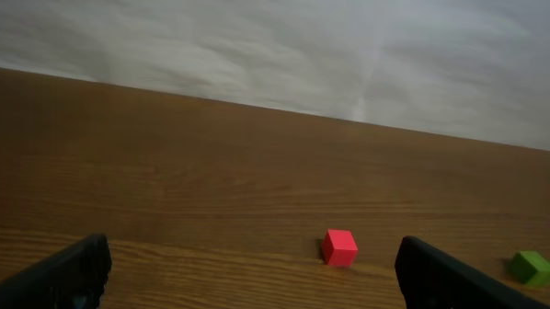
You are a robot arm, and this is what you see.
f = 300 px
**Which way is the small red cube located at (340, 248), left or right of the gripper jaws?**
right

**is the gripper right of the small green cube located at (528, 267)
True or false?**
false

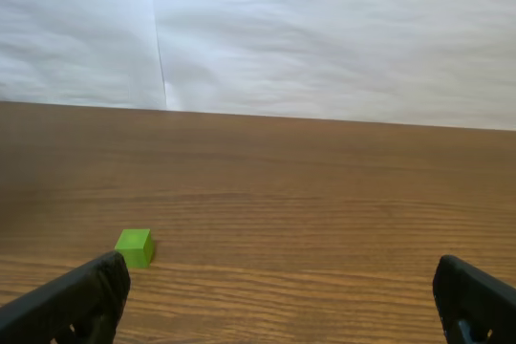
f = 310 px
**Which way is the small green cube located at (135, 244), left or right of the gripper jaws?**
left

